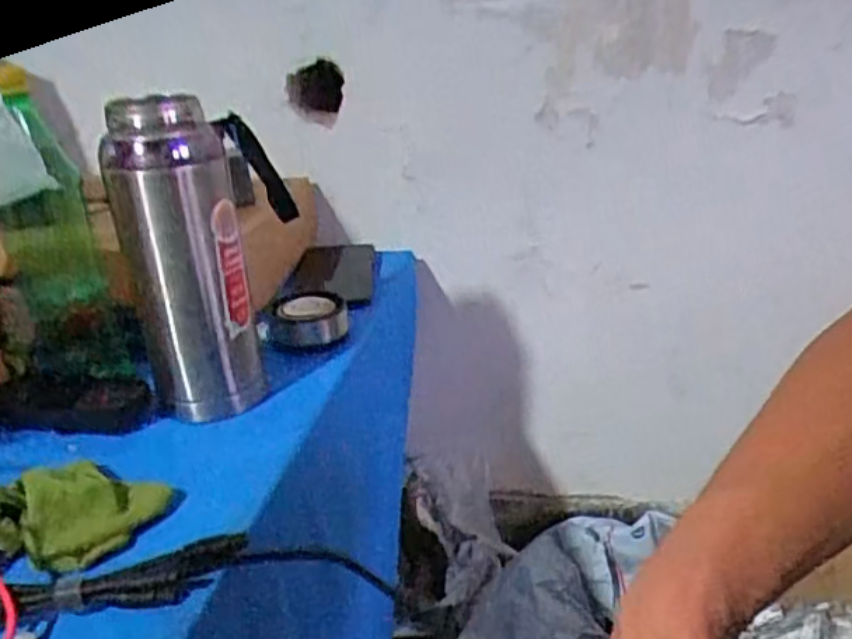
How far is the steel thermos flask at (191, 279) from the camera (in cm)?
58.5
